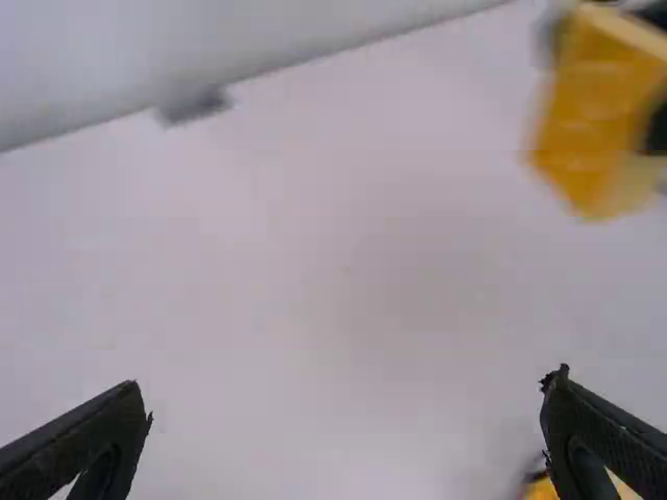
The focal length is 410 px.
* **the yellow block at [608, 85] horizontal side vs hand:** right
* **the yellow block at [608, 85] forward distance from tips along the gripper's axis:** 5.3 cm
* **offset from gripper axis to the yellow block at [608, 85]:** 7.4 cm to the right, then 6.5 cm up
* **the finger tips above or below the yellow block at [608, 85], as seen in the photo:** below
